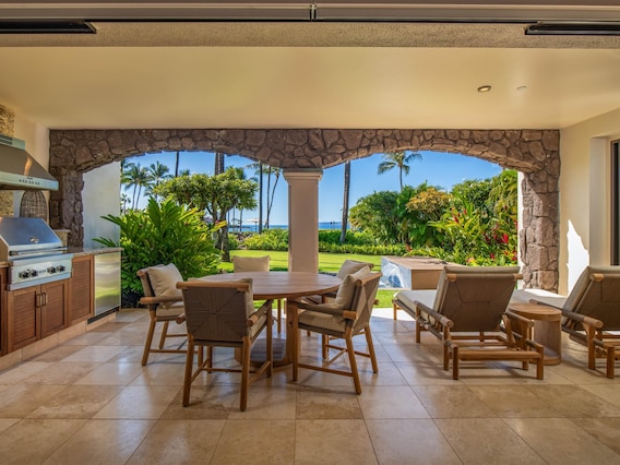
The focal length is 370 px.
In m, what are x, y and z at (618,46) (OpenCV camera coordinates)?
(1.56, -0.94, 1.87)

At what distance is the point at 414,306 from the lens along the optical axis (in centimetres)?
378

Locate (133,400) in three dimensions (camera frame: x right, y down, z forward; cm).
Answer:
(-124, 118, 255)

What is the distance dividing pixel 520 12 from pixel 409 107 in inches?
120

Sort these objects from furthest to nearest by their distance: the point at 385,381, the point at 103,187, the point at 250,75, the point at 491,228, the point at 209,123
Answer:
the point at 491,228, the point at 103,187, the point at 209,123, the point at 250,75, the point at 385,381

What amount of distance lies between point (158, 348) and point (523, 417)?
311 cm

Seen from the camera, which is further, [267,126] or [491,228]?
[491,228]

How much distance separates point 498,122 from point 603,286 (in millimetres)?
2870

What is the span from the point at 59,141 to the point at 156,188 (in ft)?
24.5

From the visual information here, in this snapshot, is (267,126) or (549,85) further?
(267,126)

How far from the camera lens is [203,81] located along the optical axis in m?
3.62

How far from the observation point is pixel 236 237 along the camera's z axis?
17.7 meters

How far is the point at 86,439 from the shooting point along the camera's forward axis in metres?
2.08

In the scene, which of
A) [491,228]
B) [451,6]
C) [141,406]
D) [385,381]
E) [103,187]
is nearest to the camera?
[451,6]

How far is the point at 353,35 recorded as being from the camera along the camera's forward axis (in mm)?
1794

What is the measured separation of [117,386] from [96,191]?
4.33 meters

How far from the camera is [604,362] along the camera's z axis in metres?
3.35

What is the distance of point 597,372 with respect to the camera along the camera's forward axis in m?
3.11

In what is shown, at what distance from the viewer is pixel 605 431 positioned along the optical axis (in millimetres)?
2193

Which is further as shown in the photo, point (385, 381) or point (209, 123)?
point (209, 123)

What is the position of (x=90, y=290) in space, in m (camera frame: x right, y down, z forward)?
(-2.65, 0.71, 4.37)

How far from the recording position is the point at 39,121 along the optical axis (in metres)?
4.91

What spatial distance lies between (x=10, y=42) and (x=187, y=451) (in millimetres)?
2250
